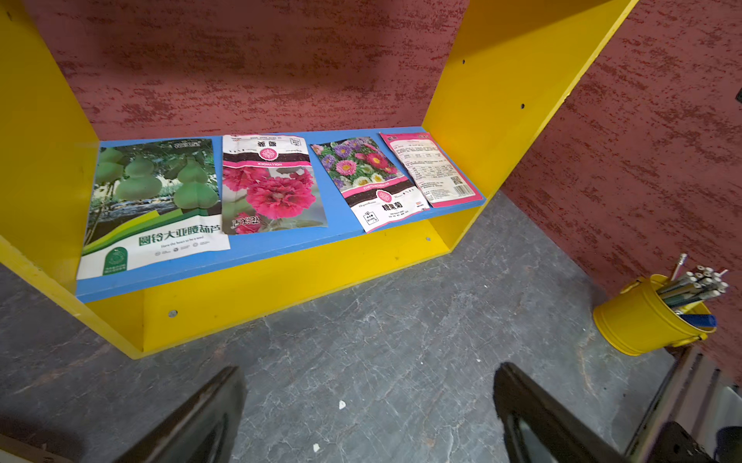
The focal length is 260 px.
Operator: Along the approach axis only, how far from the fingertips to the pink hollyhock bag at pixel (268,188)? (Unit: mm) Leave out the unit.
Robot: 245
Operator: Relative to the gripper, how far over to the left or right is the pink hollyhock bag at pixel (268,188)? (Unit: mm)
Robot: left: 122
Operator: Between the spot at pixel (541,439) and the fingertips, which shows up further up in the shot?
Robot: the fingertips
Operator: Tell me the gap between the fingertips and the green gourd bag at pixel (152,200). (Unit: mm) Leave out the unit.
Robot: 296
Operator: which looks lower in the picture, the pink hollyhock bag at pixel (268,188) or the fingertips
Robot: the fingertips
